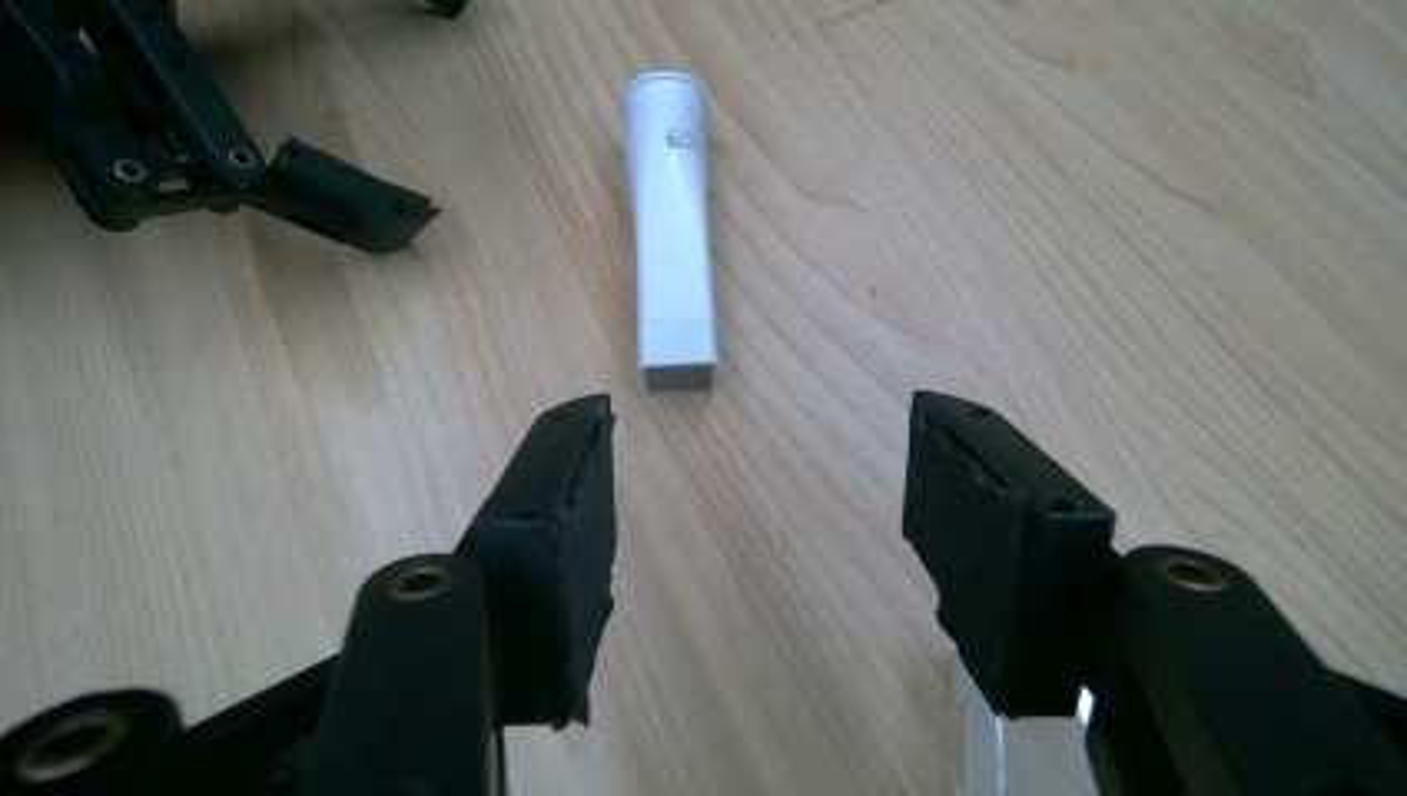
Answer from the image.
how wide would u say the white tube located at 665,97 is
=> 19 mm.
Tell me the distance from the viewpoint to the white tube located at 665,97.
=> 199 mm.
